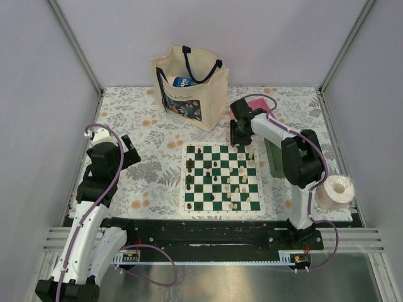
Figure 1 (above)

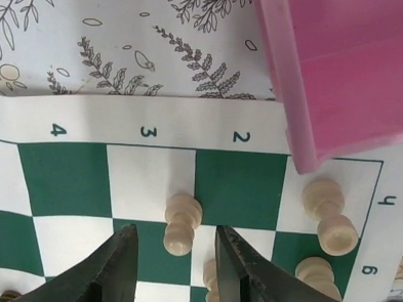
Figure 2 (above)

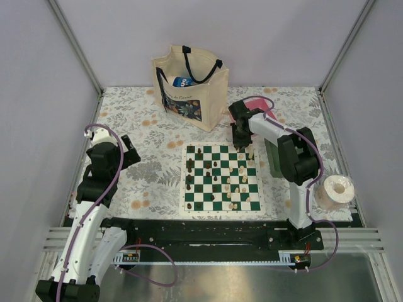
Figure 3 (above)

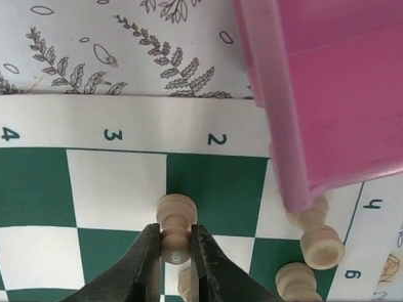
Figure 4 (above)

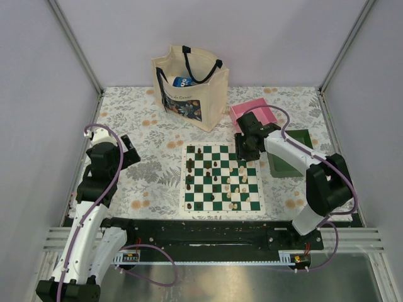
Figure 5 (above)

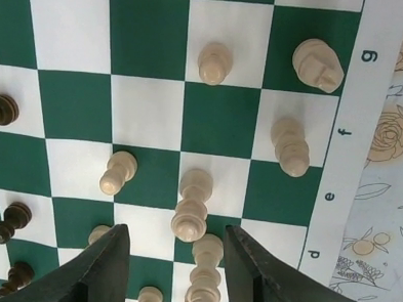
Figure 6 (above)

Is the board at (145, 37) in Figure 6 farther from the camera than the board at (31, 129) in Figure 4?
yes

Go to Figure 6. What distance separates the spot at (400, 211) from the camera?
21.8 centimetres

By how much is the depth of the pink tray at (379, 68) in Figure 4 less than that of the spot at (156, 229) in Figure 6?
13.2 centimetres

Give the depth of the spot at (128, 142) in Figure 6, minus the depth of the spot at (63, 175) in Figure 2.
4.2 centimetres

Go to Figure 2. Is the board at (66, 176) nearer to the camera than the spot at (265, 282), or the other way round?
the spot at (265, 282)

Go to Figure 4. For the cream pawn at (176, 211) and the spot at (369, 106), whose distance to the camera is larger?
the cream pawn at (176, 211)

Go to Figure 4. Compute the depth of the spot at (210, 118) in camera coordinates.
14.2 centimetres

